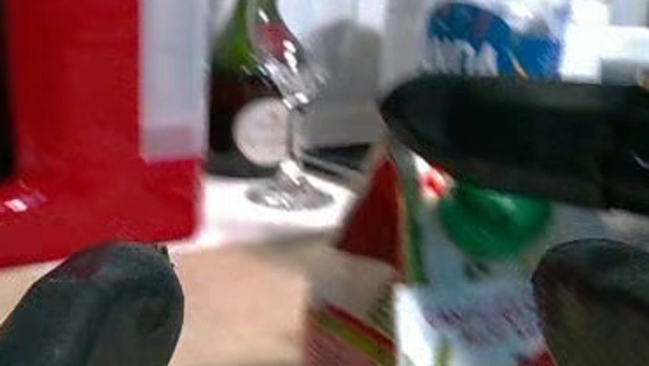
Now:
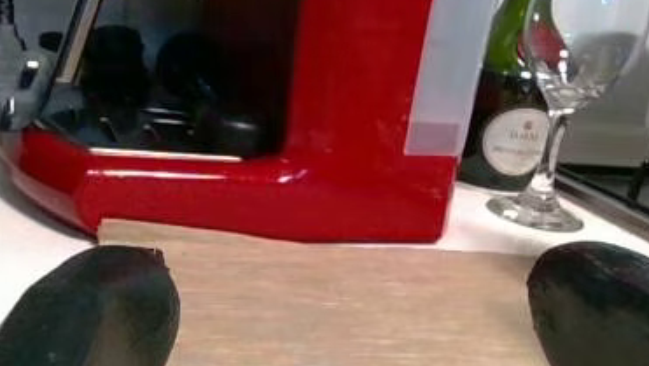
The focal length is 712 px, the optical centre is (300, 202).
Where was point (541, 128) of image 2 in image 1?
[282, 117]
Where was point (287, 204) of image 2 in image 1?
[33, 227]
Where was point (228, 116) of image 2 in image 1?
out of view
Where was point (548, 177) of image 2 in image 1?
[295, 161]
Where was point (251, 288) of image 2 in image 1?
out of view
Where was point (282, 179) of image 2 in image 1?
[22, 203]
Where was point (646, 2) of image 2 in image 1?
out of view
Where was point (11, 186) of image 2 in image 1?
out of view
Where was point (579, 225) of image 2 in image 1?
[331, 200]
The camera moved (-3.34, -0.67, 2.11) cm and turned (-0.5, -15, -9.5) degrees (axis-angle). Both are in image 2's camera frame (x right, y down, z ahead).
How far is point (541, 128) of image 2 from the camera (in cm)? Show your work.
In image 1: (282, 117)
Lens distortion: small
With the camera's turn undone = (282, 117) rotated by (0.5, 15, 9.5) degrees = (486, 122)
Shift in x = 486 - 541 = -55 px
Pixels from centre = 486 - 300 = 186 px
Depth = (focal length * move right - pixels from centre * move ahead) / shift = (712 * (-3.34) - 186 * 2.11) / (-55) = (-2378.08 - 392.46) / (-55) = -2770.54 / (-55) = 50.4 cm
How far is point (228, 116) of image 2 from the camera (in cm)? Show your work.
In image 1: out of view, so can't triangulate
Depth by eye: about 36.8 cm
